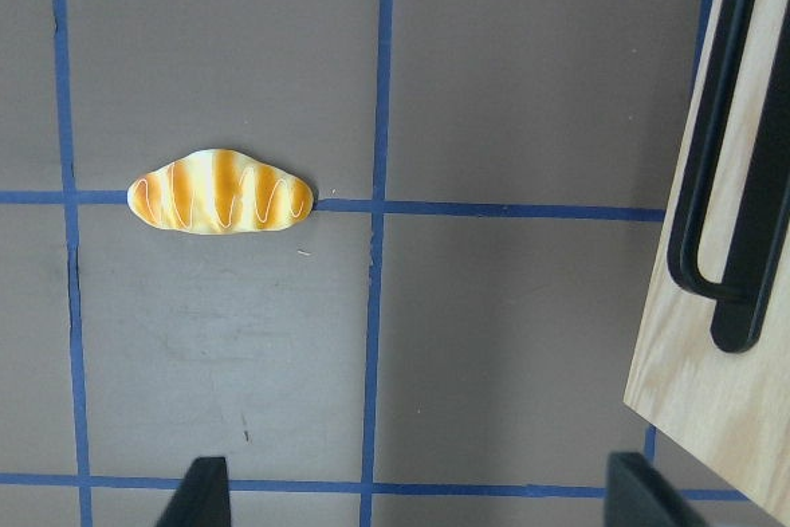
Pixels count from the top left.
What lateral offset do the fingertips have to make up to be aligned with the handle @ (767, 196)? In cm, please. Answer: Right 16.0 centimetres
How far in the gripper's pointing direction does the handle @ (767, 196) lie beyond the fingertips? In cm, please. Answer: 13.6 centimetres
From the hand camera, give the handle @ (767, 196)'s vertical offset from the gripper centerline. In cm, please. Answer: Up 6.5 centimetres
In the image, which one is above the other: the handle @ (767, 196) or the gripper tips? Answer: The handle @ (767, 196)
